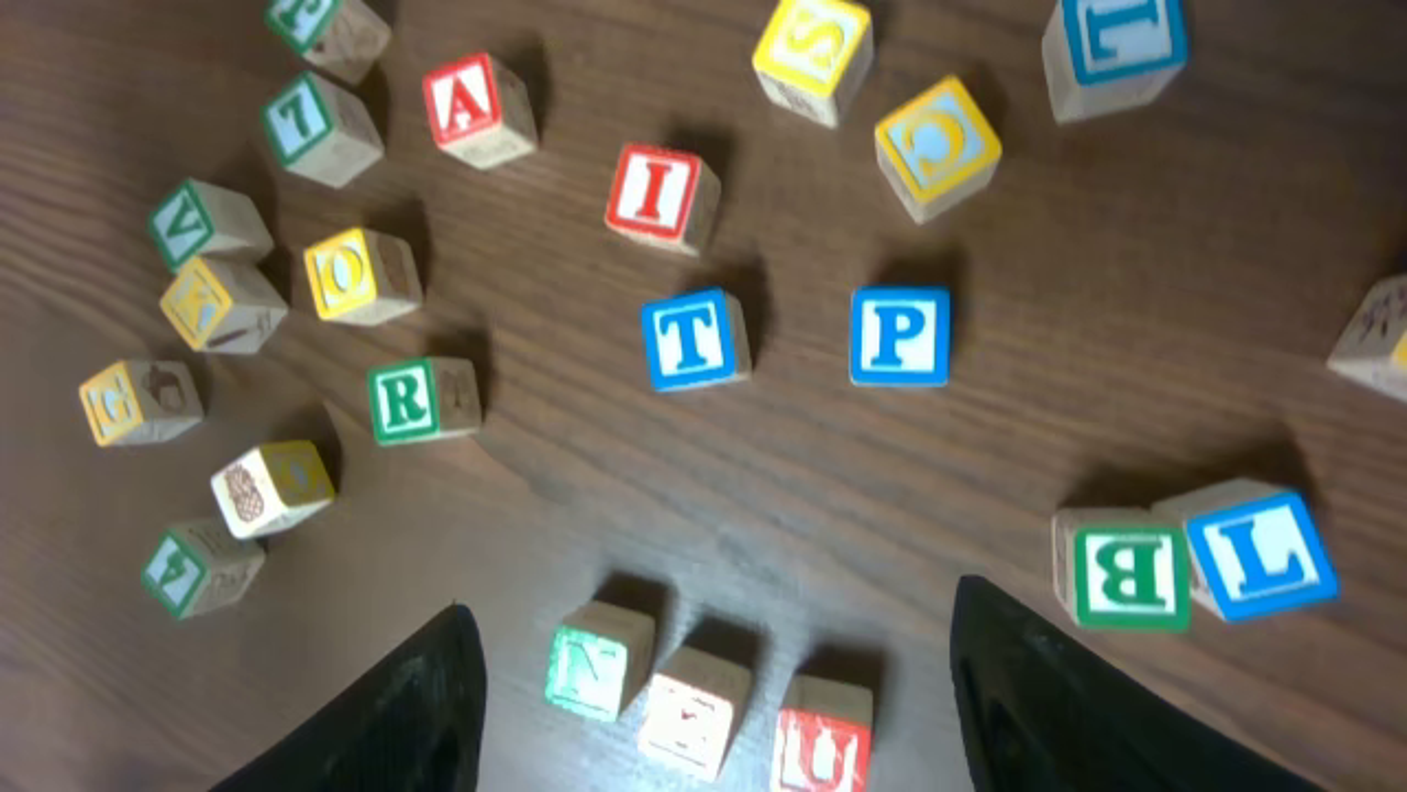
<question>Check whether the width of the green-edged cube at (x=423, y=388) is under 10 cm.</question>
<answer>Yep</answer>
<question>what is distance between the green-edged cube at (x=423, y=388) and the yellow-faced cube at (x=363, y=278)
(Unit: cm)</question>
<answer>5.1 cm</answer>
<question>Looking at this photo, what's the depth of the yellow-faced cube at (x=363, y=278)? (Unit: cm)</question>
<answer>27.8 cm</answer>
